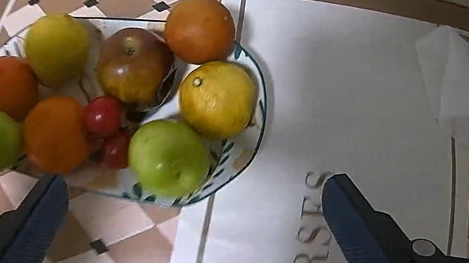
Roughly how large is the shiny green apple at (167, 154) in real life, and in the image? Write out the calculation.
Actual span ≈ 5.5 cm
Edge pixels: (150, 122), (188, 194)
Span in pixels = √((188 - 150)² + (194 - 122)²) = 81 px
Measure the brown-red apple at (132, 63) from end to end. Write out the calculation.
Actual span ≈ 5.6 cm
Edge pixels: (115, 97), (150, 32)
Span in pixels = √((150 - 115)² + (97 - 32)²) = 74 px
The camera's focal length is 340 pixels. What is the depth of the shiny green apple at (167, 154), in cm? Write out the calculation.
Distance from the camera = focal length × actual span / span in pixels = 340 × 5.5 / 81 = 23.1 cm
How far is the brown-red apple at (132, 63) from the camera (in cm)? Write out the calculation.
Distance from the camera = focal length × actual span / span in pixels = 340 × 5.6 / 74 = 25.7 cm
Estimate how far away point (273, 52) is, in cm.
30.2
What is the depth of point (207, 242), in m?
0.241
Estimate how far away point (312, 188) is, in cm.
24.9
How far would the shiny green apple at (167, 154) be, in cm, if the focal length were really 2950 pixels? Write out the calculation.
Distance from the camera = focal length × actual span / span in pixels = 2950 × 5.5 / 81 = 200.3 cm
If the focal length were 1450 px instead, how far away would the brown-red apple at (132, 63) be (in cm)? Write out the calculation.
Distance from the camera = focal length × actual span / span in pixels = 1450 × 5.6 / 74 = 109.7 cm
